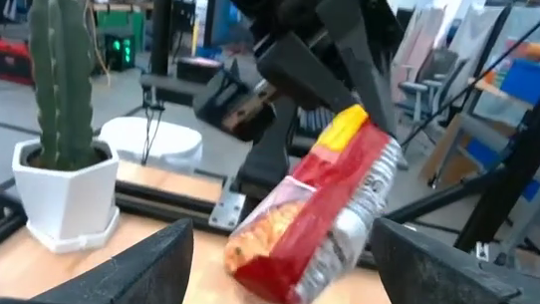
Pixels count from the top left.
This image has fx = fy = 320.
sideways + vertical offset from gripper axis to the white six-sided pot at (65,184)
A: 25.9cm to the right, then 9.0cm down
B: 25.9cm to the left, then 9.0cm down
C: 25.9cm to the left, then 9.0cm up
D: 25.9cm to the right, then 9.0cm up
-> B
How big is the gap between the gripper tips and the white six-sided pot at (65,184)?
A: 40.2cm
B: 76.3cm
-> A
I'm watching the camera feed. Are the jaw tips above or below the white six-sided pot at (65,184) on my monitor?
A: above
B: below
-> B
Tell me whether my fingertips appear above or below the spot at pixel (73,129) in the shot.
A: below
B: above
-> A
